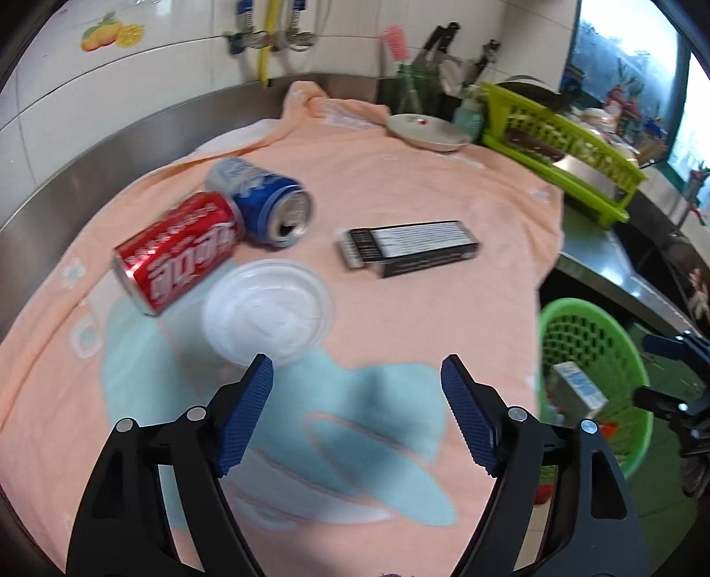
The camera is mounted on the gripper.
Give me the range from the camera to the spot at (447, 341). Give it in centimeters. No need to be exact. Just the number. 20
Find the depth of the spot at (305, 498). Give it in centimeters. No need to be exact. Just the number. 12
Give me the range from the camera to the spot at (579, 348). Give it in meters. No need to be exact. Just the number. 0.33
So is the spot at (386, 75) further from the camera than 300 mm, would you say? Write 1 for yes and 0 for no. 1
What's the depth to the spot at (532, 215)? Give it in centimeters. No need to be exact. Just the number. 35
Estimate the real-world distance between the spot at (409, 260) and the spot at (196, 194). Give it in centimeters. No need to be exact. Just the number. 19
